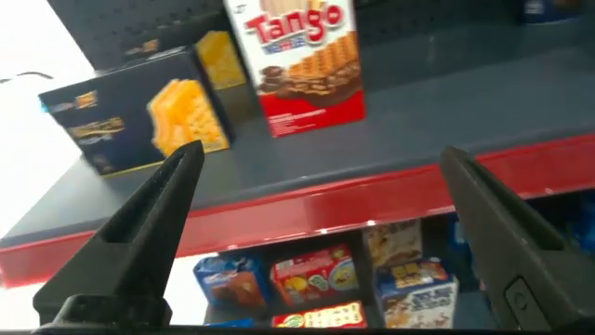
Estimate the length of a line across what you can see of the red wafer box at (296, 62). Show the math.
Actual size ≈ 9.9 cm
Endpoints: (248, 69), (359, 54)
Size in pixels = √((359 - 248)² + (69 - 54)²) = 112 px
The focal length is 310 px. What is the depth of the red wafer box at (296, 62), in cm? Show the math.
Distance = focal length · actual size / size in pixels = 310 · 9.9 / 112 = 27.4 cm
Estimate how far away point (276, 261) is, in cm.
60.3
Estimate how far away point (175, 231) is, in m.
0.100
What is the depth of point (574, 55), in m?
0.312
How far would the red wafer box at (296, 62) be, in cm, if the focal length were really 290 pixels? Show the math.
Distance = focal length · actual size / size in pixels = 290 · 9.9 / 112 = 25.6 cm
